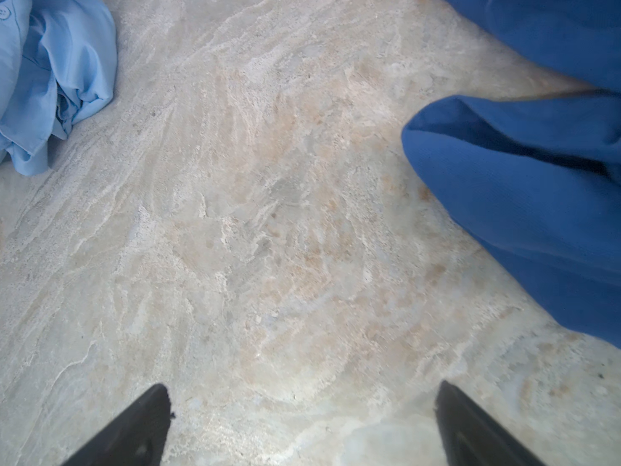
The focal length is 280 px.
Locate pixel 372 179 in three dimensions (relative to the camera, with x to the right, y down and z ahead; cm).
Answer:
(5.3, -4.3, 24.7)

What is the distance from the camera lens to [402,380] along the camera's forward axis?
0.21m

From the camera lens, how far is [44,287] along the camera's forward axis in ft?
1.07

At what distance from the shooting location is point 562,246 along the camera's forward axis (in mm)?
143

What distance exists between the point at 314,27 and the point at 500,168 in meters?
0.24

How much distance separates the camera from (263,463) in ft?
0.73

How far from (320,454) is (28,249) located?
41.0 cm

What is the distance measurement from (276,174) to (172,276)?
0.14 meters

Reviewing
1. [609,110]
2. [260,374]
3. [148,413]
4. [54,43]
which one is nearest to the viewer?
[148,413]

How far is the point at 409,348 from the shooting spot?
212 millimetres

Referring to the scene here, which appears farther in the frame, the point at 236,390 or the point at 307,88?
the point at 307,88

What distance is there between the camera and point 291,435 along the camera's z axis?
0.22 m

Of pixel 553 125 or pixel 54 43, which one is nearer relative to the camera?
pixel 553 125

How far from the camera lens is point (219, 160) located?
296 mm

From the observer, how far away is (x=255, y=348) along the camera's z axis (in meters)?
0.24

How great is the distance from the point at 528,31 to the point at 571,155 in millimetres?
84

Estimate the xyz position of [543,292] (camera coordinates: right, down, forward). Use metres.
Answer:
(0.153, 0.037, 0.187)

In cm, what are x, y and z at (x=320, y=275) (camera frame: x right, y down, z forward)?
(0.8, 3.4, 24.2)

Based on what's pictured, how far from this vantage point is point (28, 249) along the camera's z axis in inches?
13.70

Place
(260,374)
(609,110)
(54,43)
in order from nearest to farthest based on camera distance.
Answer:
(609,110), (260,374), (54,43)

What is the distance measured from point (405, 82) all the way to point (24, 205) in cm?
48.4

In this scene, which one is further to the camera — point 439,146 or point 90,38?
point 90,38

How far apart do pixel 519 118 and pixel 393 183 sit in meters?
0.09
